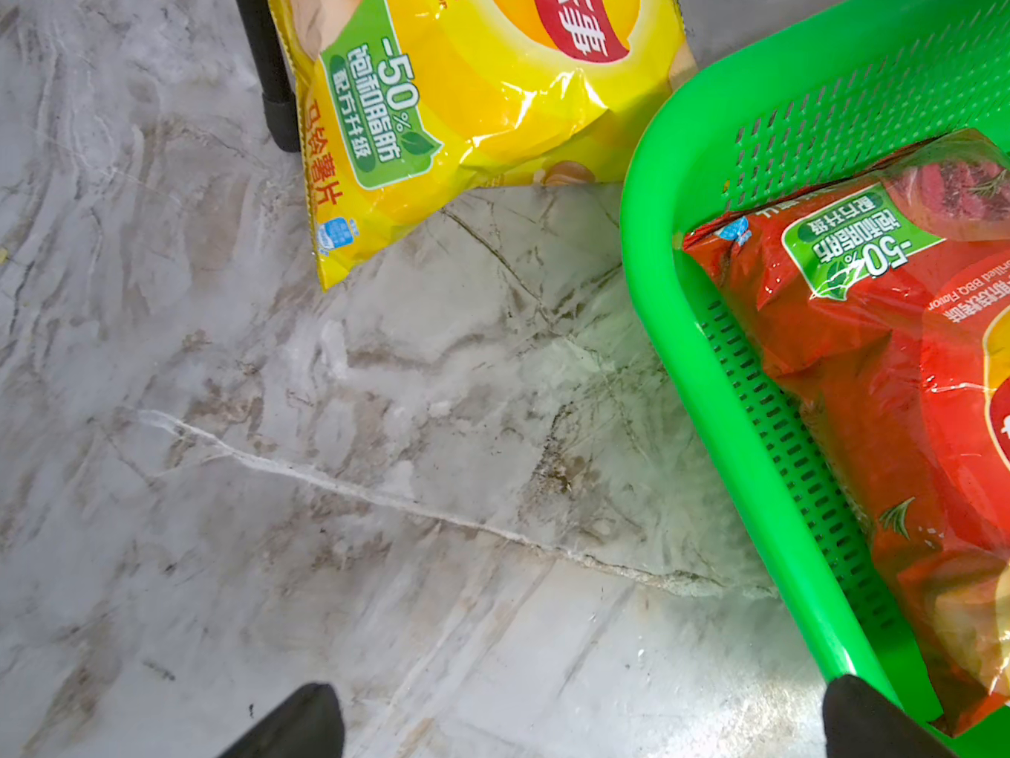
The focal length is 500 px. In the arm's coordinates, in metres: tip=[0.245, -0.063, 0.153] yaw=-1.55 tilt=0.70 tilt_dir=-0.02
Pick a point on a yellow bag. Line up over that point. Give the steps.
Yellow bag: at (477, 70)
Where the gripper would land: (571, 609)
Error right in the picture ≈ -0.036 m
Error up in the picture ≈ 0.193 m
Picture right, in the arm's axes = (cos(yaw), sin(yaw)) = (cos(-1.55), sin(-1.55)) = (0.021, -1.000)
Picture up, in the arm's axes = (-sin(yaw), cos(yaw)) = (1.000, 0.021)
Move = error right × picture right + error up × picture up = -0.036 × (0.021, -1.000) + 0.193 × (1.000, 0.021) = (0.192, 0.040) m
New position = tip + move = (0.245, -0.063) + (0.192, 0.040) = (0.437, -0.023) m
Distance to move = √(0.192² + 0.040²) = 0.196 m
Lined up before moving (within 0.02 m)? 0.196 ≥ 0.02, so no
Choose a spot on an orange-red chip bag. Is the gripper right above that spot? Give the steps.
Orange-red chip bag: at (1007, 416)
Where the gripper would land: (571, 609)
Error right in the picture ≈ 0.147 m
Error up in the picture ≈ 0.067 m
Picture right, in the arm's axes = (cos(yaw), sin(yaw)) = (cos(-1.55), sin(-1.55)) = (0.021, -1.000)
Picture up, in the arm's axes = (-sin(yaw), cos(yaw)) = (1.000, 0.021)
Move = error right × picture right + error up × picture up = 0.147 × (0.021, -1.000) + 0.067 × (1.000, 0.021) = (0.070, -0.146) m
New position = tip + move = (0.245, -0.063) + (0.070, -0.146) = (0.315, -0.209) m
Distance to move = √(0.070² + (-0.146)²) = 0.162 m
Lined up (within 0.02 m)? 0.162 ≥ 0.02, so no
